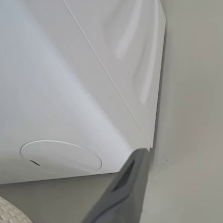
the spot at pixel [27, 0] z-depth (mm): 223
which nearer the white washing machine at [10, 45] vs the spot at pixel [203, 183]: white washing machine at [10, 45]
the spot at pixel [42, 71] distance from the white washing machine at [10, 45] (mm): 33
